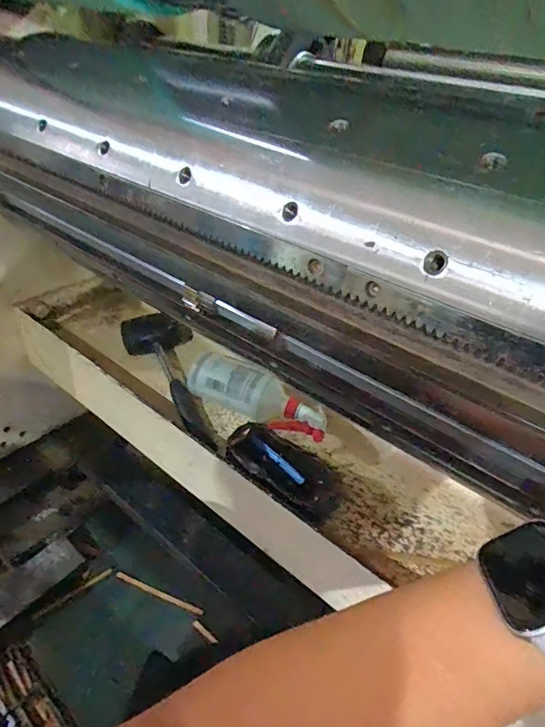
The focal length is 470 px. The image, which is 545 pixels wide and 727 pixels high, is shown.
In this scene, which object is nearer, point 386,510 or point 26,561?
point 386,510

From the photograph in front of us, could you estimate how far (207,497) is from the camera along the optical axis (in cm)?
61.7

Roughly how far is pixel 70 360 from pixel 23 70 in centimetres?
47.5

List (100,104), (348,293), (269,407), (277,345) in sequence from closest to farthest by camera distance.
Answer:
(348,293)
(277,345)
(269,407)
(100,104)

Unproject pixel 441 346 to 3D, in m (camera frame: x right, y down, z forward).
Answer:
(0.098, -0.010, 0.273)

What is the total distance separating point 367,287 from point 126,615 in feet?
2.80

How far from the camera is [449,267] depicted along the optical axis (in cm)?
25.0

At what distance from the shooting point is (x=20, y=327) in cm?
79.1

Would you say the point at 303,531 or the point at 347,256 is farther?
the point at 303,531

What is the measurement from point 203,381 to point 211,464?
126mm

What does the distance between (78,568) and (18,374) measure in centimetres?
37.8

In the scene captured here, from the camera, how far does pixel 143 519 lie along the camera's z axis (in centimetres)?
93.3

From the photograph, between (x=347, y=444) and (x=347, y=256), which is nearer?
(x=347, y=256)

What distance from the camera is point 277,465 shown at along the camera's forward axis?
57.7 cm

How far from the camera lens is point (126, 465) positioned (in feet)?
3.17

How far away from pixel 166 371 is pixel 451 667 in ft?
2.02

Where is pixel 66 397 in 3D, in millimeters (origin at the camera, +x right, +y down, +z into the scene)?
(-414, 68, 945)

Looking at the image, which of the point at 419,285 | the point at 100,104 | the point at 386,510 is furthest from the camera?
the point at 100,104

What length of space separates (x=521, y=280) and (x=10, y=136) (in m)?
0.64

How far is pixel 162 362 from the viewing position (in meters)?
0.77

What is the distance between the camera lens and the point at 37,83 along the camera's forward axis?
630mm

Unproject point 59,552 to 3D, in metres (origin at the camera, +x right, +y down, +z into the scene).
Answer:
(-0.402, 0.357, 0.886)

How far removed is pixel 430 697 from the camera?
0.19 metres
